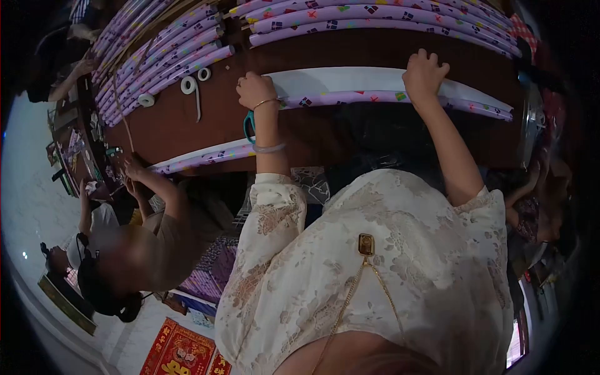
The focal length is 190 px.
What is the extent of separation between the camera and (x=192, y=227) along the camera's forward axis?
0.605 metres

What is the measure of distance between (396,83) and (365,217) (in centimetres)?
30.7

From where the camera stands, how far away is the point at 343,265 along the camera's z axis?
7.09 inches

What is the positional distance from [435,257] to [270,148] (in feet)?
1.022

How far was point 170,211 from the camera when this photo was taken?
1.788 feet

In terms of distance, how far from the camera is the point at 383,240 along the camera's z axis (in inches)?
7.60

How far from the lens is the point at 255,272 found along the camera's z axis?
0.722 feet

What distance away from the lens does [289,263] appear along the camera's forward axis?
20.4cm

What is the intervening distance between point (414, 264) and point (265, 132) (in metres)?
0.313

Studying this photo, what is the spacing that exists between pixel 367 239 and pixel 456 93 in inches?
16.31

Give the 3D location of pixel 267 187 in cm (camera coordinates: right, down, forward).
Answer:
(-4.7, -0.6, 34.1)

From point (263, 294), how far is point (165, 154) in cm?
62.0

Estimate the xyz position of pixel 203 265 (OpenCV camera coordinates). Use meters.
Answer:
(-0.627, 0.512, 1.148)

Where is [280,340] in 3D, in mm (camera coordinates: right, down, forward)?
(-13, 143, 142)

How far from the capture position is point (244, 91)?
352mm

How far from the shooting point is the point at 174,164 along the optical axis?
1.846 ft

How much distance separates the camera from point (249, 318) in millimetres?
167
